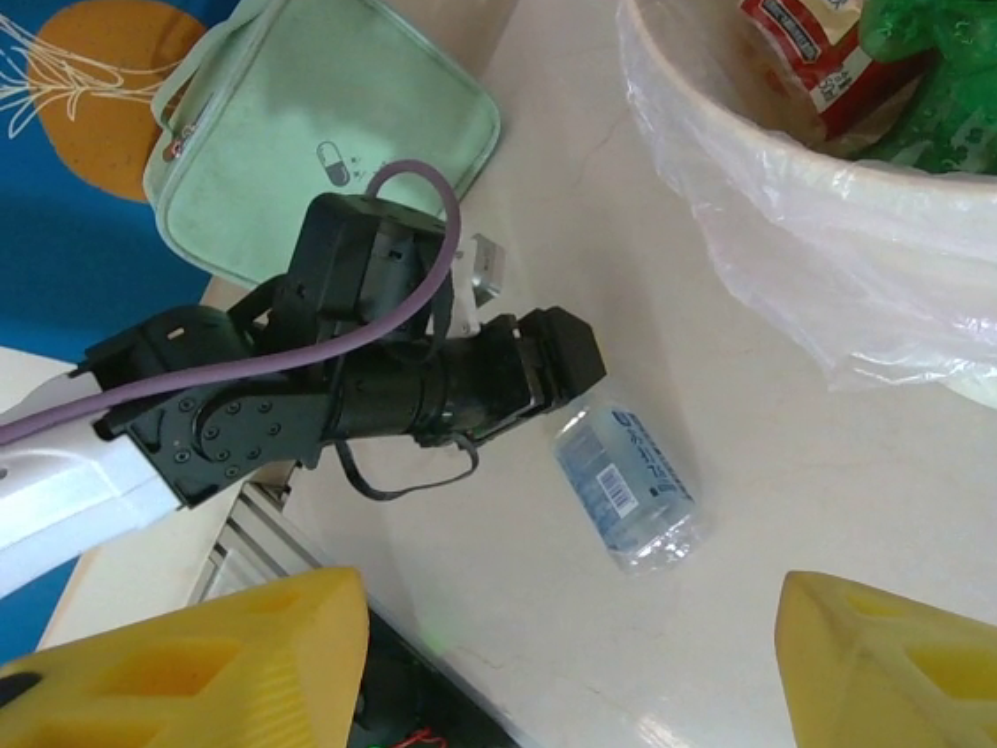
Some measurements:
Should the bin at (983, 285) go down or up in the frame in order to reach the green bottle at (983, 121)? Answer in JSON.
Answer: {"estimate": "up"}
quick one: does the green bottle have to move left or right to line up with the gripper? Answer in JSON.
Answer: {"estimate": "left"}
Gripper needs clearance from the bin at (983, 285). Right or left? Answer in JSON.
Answer: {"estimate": "left"}
Would a 90 mm advance along the gripper axis move the fingertips beyond the level of the green bottle? Answer in JSON.
Answer: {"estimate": false}
